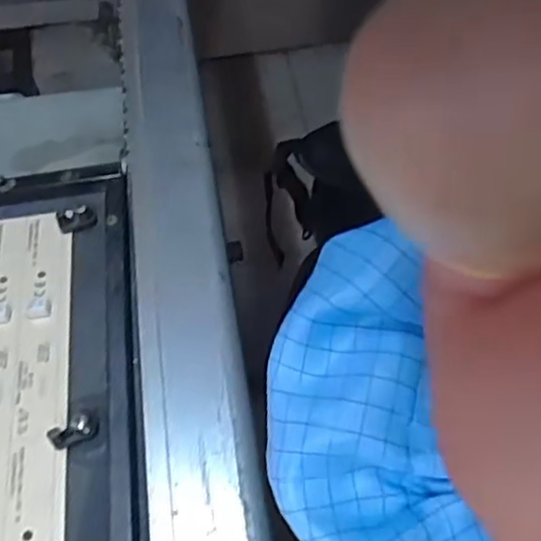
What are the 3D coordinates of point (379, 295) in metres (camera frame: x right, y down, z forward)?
(0.021, 0.005, 0.131)

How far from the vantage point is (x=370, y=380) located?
13.0cm

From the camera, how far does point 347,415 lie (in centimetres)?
12.9

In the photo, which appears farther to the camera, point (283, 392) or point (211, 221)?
point (211, 221)

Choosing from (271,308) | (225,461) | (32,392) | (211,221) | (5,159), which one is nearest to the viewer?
(225,461)

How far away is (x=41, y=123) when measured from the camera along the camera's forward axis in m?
0.578

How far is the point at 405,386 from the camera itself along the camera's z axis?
0.428 ft

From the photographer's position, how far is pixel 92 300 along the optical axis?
0.351 m

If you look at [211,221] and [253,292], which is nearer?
[211,221]

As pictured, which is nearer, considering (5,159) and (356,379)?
(356,379)

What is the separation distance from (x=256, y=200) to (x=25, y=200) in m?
0.924

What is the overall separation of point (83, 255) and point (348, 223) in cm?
60.0

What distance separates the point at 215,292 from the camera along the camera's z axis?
344 millimetres

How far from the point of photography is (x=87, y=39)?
93.5cm

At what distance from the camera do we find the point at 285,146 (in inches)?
33.81

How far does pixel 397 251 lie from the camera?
148 millimetres

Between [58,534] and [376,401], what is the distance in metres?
0.219

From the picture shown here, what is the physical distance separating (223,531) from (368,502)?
17.3 centimetres

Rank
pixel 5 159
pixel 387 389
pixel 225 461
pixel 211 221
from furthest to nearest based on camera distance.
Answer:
pixel 5 159
pixel 211 221
pixel 225 461
pixel 387 389

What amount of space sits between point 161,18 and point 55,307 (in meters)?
0.231

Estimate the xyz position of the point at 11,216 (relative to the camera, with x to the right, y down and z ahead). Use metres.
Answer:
(-0.148, -0.032, 0.387)

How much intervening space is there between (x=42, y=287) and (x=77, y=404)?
7.1 cm

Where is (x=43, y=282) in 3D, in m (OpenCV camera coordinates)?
(-0.121, 0.005, 0.362)
